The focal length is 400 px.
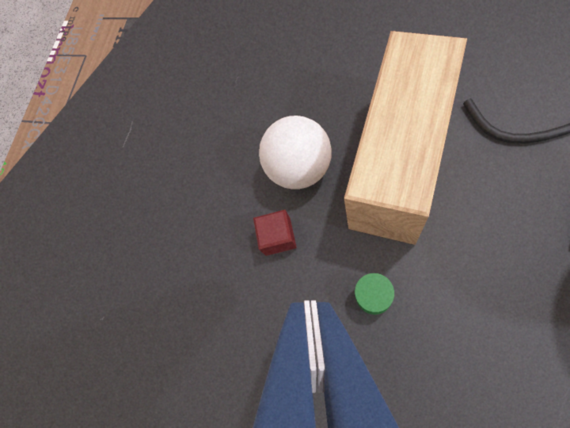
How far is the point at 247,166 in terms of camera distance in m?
0.24

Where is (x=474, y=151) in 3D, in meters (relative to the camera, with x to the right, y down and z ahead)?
(0.105, -0.035, 0.220)

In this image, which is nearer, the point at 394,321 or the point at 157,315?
the point at 394,321

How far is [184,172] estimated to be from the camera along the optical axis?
252 mm

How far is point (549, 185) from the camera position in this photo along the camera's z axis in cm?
20.7

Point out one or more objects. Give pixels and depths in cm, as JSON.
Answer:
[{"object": "ball", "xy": [295, 152], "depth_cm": 19.9}, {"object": "cap", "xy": [374, 293], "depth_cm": 19.2}, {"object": "block", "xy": [275, 233], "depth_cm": 20.8}]

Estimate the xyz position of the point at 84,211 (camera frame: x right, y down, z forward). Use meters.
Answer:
(-0.131, -0.002, 0.258)

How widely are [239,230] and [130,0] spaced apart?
22.0 cm

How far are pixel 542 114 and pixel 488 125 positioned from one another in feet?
0.10

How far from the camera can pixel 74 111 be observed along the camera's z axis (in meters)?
0.29

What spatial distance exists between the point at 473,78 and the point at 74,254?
266 mm

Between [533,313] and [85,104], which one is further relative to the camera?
[85,104]

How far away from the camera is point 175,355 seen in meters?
0.22

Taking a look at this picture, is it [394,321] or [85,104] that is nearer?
[394,321]

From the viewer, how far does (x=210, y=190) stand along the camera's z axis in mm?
244

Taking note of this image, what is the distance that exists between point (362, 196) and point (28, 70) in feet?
5.19

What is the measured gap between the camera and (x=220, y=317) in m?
0.22

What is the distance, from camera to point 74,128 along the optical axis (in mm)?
282
